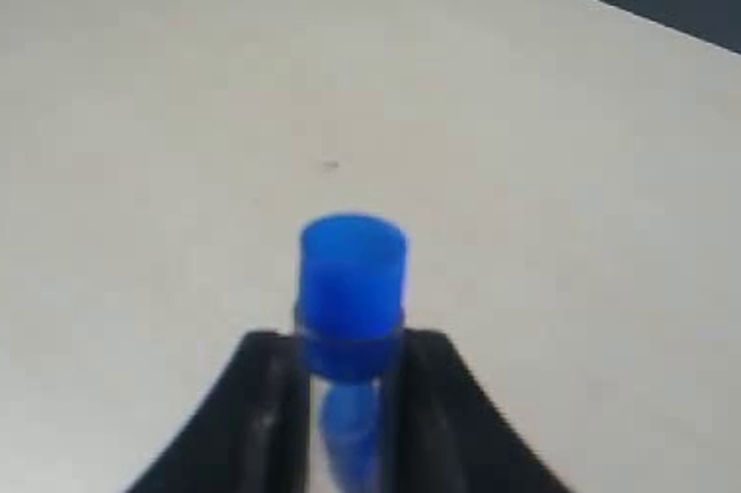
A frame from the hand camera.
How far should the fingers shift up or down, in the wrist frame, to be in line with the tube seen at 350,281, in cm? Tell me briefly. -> Target offset 2.4 cm up.
